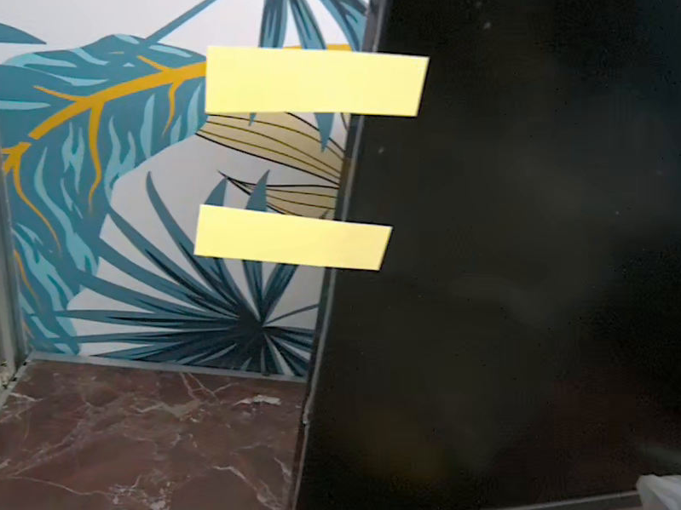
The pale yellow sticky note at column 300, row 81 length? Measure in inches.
~2.9 inches.
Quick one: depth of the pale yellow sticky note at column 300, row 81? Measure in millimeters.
~185 millimeters.
